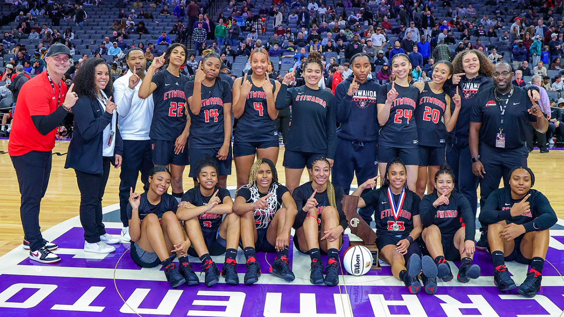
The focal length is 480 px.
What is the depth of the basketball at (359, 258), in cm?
368.9
